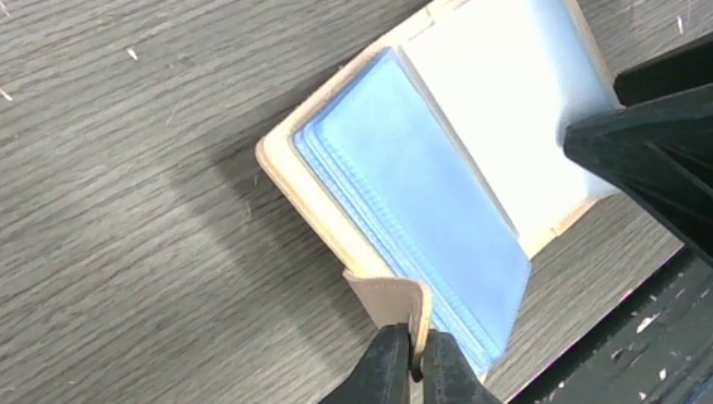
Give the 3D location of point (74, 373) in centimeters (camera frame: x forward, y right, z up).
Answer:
(18.4, -7.8, -4.8)

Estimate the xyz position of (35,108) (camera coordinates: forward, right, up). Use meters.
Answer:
(0.185, -0.085, 0.024)

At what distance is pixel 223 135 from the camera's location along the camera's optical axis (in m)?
0.207

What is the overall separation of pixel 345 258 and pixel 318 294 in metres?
0.040

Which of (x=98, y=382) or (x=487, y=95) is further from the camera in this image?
(x=487, y=95)

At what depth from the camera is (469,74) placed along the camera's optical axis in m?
0.239

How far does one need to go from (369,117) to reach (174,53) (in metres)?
0.060

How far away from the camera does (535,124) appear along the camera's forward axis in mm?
253

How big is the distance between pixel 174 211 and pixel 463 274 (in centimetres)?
9.1

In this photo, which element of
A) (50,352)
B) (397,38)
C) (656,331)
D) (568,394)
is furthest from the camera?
(656,331)

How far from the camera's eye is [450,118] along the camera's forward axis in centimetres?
23.3

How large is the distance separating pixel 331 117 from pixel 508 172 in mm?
89

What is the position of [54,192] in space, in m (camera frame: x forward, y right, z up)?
(0.185, -0.081, 0.002)

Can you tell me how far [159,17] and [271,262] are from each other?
0.261 ft

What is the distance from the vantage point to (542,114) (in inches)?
10.03

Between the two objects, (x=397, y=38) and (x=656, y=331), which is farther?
(x=656, y=331)

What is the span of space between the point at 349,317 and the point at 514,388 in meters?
0.081

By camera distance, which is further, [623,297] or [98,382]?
[623,297]

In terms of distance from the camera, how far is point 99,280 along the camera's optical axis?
0.618ft

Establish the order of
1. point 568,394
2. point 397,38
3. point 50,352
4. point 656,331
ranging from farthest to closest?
point 656,331
point 568,394
point 397,38
point 50,352

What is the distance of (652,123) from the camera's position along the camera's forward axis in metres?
0.204

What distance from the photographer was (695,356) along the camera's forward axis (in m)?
0.304

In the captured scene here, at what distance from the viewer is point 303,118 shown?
7.57 inches
